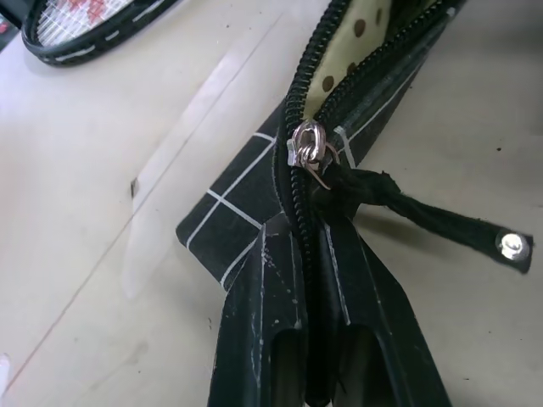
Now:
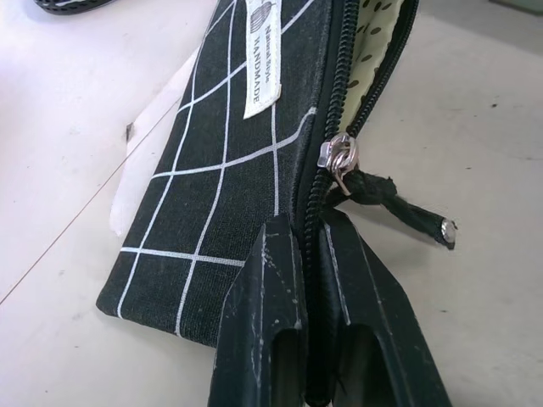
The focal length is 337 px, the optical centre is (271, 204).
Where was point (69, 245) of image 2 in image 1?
[82, 310]
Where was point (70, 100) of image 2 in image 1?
[74, 155]
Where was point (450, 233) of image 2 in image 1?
moved
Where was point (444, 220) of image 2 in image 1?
moved
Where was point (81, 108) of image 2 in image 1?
[84, 164]
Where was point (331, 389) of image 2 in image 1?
on the gripper
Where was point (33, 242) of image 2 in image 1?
[46, 307]
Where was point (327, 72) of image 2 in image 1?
moved
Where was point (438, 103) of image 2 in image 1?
[439, 153]
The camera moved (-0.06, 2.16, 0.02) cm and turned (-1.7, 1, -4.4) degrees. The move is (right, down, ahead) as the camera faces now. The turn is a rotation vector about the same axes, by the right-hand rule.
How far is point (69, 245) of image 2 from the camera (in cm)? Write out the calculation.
Match in image 1: (82, 310)
Lens distortion: small
Corrected for the turn = (82, 310) rotated by (1.7, -1, 4.4) degrees = (69, 285)
Shift in y = 285 - 245 = 40 px
Pixels from centre = 285 - 204 = 81 px
Depth = (focal length · move down - pixels from centre · move ahead) / shift = (337 · 2.16 - 81 · 0.02) / 40 = (727.92 - 1.62) / 40 = 726.3 / 40 = 18.2 cm
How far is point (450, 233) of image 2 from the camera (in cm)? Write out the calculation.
Match in image 1: it moved, so can't triangulate
Depth by eye ≈ 10.1 cm
